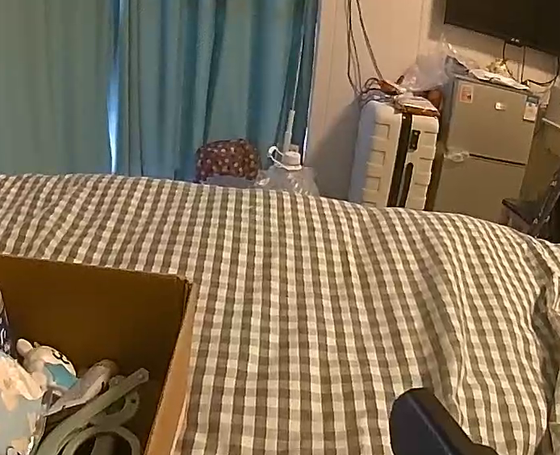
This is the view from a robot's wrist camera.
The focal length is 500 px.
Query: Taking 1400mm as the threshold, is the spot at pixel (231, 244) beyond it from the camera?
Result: No.
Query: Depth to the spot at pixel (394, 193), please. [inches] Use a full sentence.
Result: Along the camera's viewing axis, the spot at pixel (394, 193) is 76.0in out.
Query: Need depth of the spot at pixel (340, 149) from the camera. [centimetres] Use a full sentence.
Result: Seen from the camera, the spot at pixel (340, 149) lies at a depth of 229.9cm.
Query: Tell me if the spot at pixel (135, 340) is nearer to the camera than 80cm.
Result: Yes.
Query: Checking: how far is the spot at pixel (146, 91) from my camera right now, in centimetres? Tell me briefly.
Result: The depth of the spot at pixel (146, 91) is 224.5cm.
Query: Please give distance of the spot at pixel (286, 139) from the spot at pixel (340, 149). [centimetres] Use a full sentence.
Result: Taking depth into account, the spot at pixel (286, 139) and the spot at pixel (340, 149) are 25.6cm apart.
